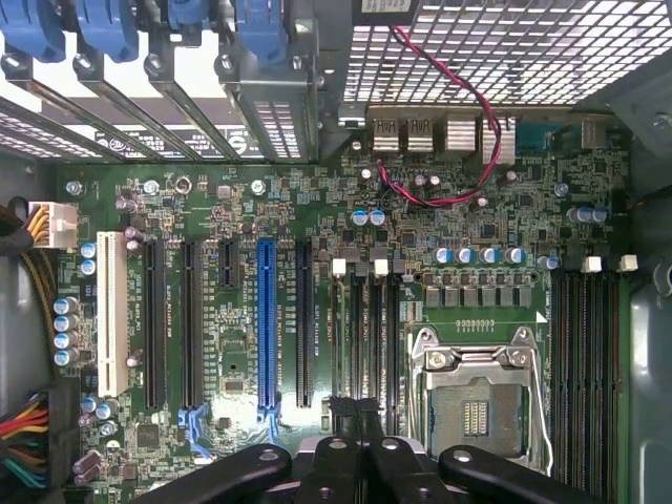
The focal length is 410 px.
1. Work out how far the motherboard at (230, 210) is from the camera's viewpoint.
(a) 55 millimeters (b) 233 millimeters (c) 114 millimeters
(b)
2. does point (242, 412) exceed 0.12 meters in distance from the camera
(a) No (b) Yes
(b)
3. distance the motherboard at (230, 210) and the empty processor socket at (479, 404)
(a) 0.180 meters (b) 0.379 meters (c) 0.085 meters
(a)
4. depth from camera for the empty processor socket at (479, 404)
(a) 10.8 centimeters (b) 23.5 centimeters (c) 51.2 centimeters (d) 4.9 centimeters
(b)
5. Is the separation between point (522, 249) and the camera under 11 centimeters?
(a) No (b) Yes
(a)
